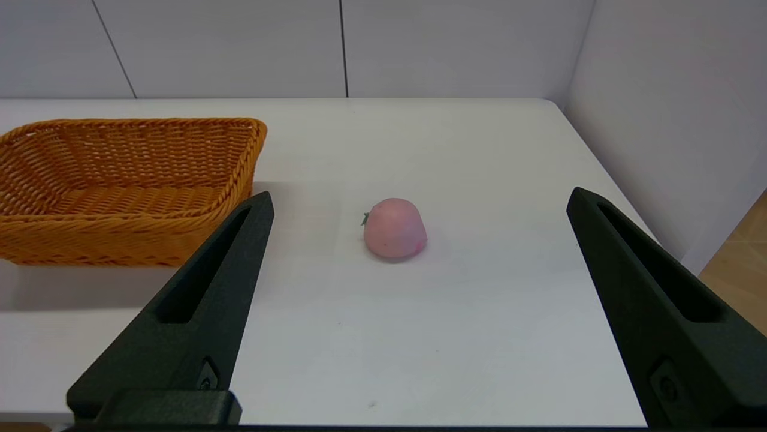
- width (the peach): 0.060 meters
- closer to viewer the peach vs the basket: the peach
